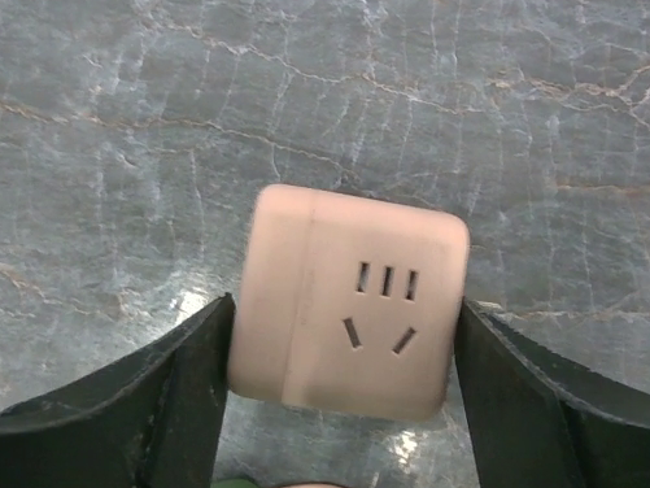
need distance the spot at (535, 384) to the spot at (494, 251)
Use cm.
10.8 centimeters
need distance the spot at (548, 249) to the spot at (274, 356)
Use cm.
11.5 centimeters
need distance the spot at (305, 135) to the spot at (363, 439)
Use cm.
11.4 centimeters
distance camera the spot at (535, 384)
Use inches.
3.3 inches
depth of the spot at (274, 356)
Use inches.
5.1 inches
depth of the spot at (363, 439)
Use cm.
18.3 centimeters
